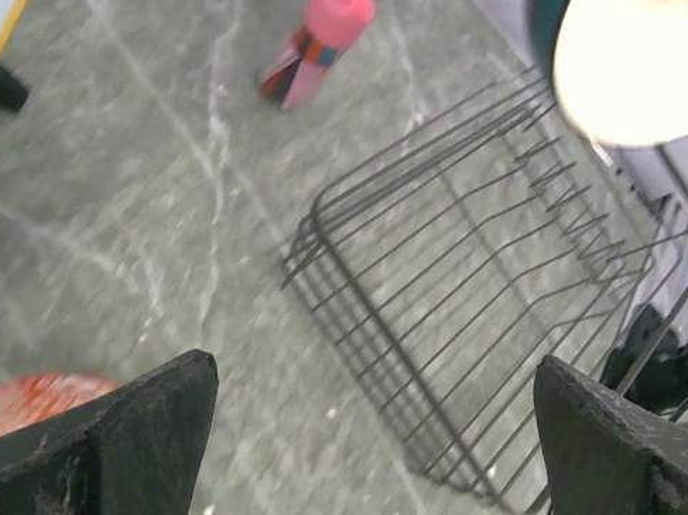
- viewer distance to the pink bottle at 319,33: 43.4 cm
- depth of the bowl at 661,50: 23.3 cm
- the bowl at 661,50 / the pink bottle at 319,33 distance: 25.6 cm
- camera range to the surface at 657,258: 72.2 cm
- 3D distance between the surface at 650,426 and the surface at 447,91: 57.8 cm
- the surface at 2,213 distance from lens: 39.6 cm
